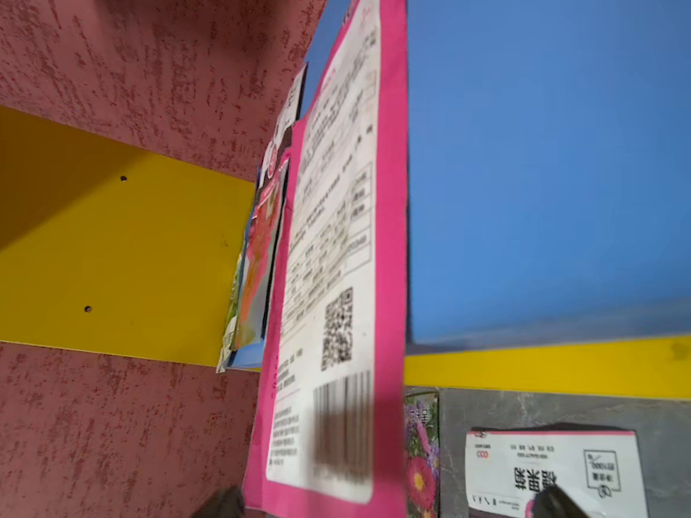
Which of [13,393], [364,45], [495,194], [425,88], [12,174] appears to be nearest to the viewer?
[495,194]

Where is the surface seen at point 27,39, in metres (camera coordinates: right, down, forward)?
(-0.377, -0.242, 0.527)

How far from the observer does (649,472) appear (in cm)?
14.8

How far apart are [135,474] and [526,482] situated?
2.360 ft

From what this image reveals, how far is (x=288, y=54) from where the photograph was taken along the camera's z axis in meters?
0.485

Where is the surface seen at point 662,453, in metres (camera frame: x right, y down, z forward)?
(0.129, 0.073, 0.145)

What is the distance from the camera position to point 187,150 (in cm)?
72.0

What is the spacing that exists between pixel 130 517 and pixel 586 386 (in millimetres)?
782

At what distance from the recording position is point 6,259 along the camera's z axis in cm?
38.4

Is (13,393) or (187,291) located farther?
(13,393)

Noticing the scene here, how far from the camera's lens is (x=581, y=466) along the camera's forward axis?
17.3 cm

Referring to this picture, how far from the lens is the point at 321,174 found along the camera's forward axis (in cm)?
14.1

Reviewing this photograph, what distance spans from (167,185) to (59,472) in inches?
20.82

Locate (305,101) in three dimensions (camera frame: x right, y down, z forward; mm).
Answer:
(-23, -90, 254)

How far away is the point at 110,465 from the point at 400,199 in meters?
0.807

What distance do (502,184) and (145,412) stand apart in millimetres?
816

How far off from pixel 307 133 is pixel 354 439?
13.2cm

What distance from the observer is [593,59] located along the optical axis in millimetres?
49

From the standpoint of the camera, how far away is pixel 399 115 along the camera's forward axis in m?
0.094

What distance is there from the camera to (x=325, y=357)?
0.101 meters

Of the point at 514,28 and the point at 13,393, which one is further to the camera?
the point at 13,393

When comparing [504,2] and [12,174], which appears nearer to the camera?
[504,2]

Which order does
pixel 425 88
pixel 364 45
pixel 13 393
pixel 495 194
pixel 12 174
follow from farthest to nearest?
pixel 13 393 > pixel 12 174 > pixel 364 45 > pixel 425 88 > pixel 495 194
